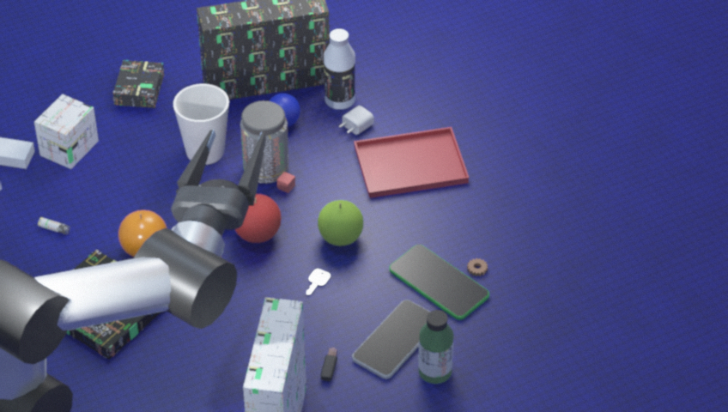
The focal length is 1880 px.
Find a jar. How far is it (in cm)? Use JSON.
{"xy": [276, 135], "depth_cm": 300.0}
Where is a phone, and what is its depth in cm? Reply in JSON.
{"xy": [439, 281], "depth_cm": 291.2}
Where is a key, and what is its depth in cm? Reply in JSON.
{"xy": [318, 280], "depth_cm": 292.2}
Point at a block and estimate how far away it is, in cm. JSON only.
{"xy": [286, 182], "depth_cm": 304.5}
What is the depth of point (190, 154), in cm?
309.9
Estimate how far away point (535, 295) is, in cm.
290.3
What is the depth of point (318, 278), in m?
2.92
